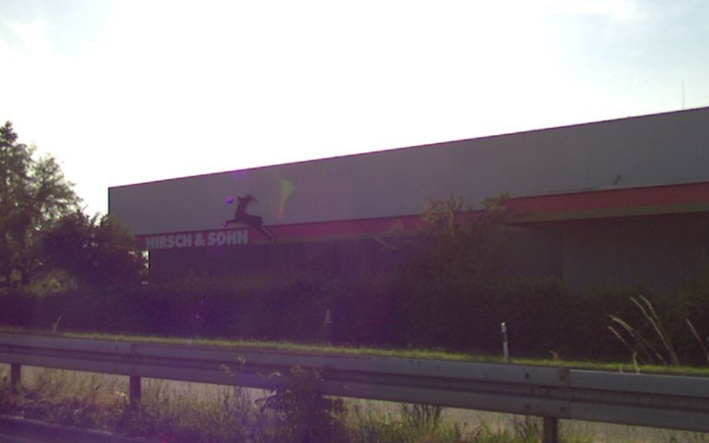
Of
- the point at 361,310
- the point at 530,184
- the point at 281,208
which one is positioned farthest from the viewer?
the point at 281,208

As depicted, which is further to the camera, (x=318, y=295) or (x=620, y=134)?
(x=620, y=134)

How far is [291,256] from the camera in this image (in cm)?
4681

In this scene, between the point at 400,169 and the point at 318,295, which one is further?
the point at 400,169

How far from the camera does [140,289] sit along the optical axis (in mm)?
41971

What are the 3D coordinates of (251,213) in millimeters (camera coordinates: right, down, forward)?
(-6062, -442, 48209)

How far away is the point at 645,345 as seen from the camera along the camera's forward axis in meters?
26.9

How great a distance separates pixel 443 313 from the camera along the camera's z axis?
1211 inches

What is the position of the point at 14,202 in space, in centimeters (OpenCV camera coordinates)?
(-2175, -134, 5035)

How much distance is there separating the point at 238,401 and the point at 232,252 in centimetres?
3886

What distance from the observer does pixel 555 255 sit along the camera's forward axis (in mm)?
39298

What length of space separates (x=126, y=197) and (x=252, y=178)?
10.7m

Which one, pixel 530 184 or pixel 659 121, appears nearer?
pixel 659 121

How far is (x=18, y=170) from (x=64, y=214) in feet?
29.3

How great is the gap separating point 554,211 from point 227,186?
829 inches

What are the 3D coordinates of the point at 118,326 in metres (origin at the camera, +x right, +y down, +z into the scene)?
(-11.85, 5.15, 40.16)

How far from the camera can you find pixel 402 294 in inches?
1249

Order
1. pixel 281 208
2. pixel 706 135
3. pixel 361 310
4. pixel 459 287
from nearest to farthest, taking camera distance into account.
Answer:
pixel 459 287, pixel 361 310, pixel 706 135, pixel 281 208

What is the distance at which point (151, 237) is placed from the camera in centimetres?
5241

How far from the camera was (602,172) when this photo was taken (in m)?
38.4

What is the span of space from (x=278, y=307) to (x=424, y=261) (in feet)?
21.2

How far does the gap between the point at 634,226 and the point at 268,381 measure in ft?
109

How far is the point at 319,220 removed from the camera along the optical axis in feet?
150
